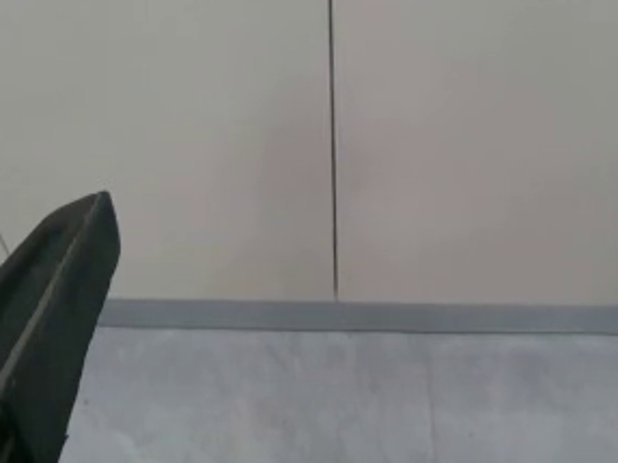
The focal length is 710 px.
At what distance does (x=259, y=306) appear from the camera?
3.199 ft

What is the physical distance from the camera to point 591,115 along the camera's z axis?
0.714 m

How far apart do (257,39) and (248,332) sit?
48.7 centimetres

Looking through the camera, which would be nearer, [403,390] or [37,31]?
[37,31]

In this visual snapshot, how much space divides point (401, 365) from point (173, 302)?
1.092ft

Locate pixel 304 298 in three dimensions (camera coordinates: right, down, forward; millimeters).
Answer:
(-5, 87, 914)

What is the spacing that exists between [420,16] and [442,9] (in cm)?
2.1

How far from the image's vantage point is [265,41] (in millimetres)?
689

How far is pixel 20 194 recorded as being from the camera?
82.8 centimetres

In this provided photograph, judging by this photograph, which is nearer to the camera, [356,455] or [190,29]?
[190,29]

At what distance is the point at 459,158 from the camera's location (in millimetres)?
761

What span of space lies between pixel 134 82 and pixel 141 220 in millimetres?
183

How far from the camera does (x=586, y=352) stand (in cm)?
97.3

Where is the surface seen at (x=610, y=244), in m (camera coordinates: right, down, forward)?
(0.361, 0.016, 0.825)

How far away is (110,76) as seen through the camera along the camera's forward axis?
72.3cm

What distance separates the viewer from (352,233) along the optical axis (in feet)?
2.759

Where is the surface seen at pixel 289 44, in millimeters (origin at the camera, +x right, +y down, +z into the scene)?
(-18, -183, 689)

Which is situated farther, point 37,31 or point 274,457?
point 274,457

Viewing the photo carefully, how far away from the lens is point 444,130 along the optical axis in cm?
74.0

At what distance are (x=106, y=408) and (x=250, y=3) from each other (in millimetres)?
572

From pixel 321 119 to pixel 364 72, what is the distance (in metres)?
0.071
